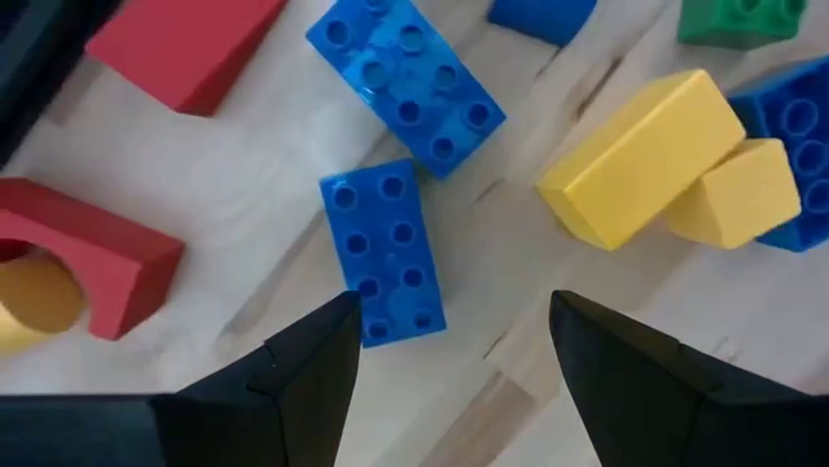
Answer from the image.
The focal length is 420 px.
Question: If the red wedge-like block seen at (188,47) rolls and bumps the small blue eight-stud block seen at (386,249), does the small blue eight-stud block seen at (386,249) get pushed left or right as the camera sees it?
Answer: right

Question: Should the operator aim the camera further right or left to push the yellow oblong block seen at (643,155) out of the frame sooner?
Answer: left

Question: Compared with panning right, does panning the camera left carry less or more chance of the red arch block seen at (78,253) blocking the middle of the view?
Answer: more

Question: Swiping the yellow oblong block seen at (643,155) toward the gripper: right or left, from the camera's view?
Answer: left

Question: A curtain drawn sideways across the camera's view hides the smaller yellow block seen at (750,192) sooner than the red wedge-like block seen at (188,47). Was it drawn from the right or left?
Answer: right

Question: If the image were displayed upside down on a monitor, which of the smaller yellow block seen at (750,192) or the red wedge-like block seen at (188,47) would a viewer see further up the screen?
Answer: the smaller yellow block

